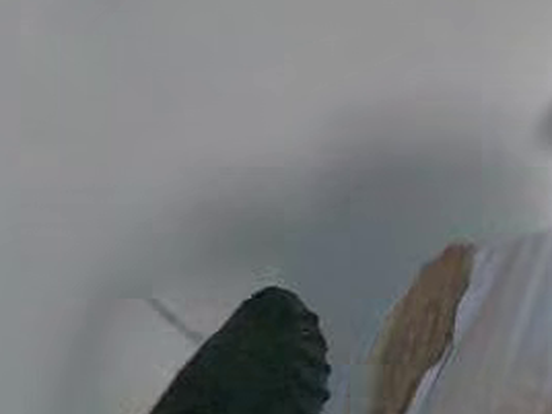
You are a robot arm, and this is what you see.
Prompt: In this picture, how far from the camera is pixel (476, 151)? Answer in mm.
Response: 155 mm

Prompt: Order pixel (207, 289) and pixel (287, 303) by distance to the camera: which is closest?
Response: Pixel (287, 303)

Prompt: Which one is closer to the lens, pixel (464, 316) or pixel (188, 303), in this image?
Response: Pixel (464, 316)

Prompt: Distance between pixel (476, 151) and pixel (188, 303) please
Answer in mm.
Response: 60 mm

